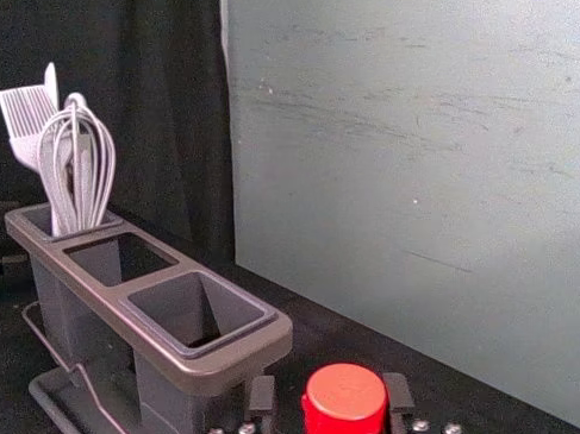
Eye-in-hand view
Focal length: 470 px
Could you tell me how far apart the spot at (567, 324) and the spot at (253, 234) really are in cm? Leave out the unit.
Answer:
61.7
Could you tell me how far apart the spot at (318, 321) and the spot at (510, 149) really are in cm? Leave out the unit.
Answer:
36.2
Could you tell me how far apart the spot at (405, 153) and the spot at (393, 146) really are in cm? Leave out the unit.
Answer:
2.4
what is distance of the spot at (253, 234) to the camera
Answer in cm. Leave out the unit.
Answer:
102.9
